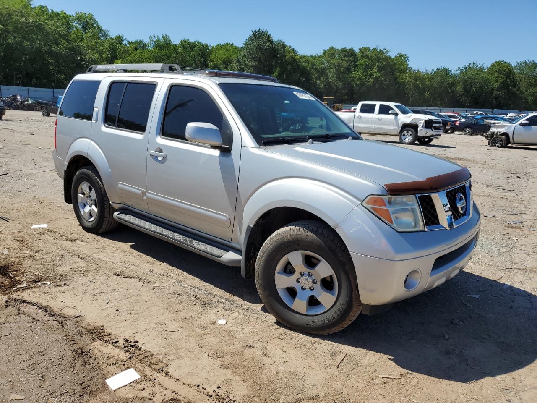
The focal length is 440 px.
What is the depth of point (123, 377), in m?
2.83
